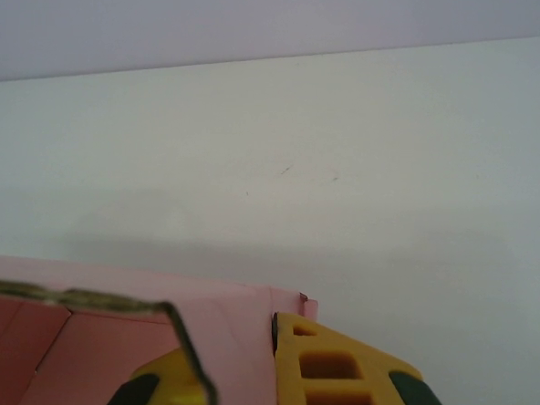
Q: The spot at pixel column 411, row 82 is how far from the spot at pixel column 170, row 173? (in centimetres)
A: Somewhere around 25.1 cm.
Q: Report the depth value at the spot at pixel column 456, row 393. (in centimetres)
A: Looks like 15.6 cm.
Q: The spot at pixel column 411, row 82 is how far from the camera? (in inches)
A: The spot at pixel column 411, row 82 sits about 13.9 in away.
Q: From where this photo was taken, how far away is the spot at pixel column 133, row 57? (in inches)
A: About 19.1 in.
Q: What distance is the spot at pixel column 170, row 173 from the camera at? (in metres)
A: About 0.302 m from the camera.
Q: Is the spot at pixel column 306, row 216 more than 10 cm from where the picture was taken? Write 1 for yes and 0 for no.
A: 1
